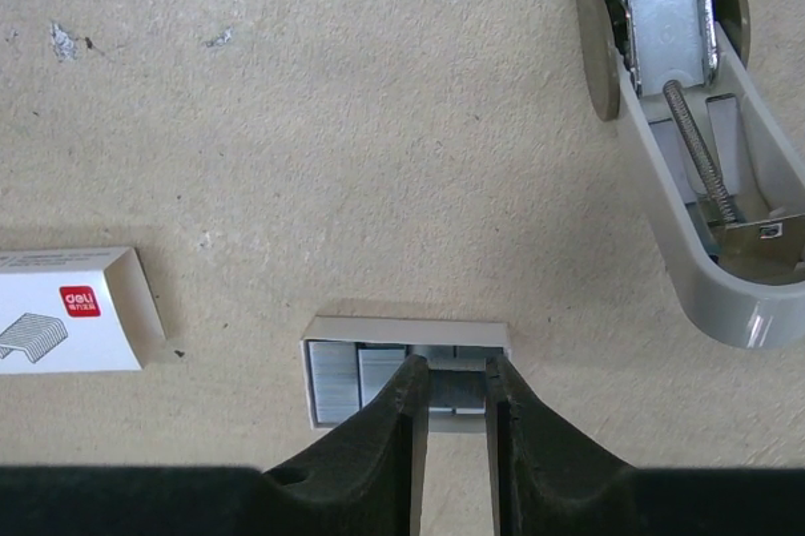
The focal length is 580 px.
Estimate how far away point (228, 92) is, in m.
0.136
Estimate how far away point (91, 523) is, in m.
0.032
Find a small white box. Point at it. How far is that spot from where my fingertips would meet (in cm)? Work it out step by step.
Where the fingertips would meet: pixel (456, 366), depth ≈ 15.0 cm
Small white box: pixel (19, 311), depth ≈ 14.4 cm
Forward = object depth - fingertip depth = 14.4 - 15.0 = -0.6 cm
Right of the fingertips ≈ -11.0 cm
Down from the fingertips ≈ -1.4 cm
Total distance = sqrt(forward^2 + right^2 + down^2) = sqrt((-0.6)^2 + (-11.0)^2 + (-1.4)^2) = 11.1 cm
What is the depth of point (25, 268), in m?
0.142
